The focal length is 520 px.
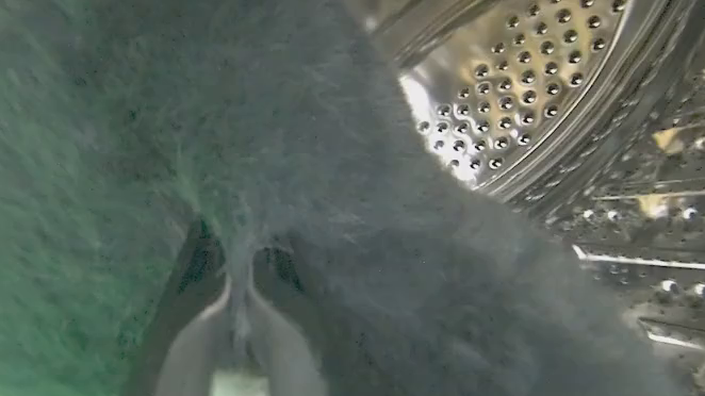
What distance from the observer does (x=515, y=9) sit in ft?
1.292

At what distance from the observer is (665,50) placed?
0.381m

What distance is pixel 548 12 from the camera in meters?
0.394

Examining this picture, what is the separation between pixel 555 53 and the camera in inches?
16.01

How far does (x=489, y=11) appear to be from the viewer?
393 mm

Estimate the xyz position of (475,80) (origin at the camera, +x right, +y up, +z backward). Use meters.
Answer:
(0.091, 0.090, -0.416)

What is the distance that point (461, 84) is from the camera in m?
0.417

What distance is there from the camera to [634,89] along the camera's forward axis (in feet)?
1.296

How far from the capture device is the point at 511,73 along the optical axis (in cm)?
41.4
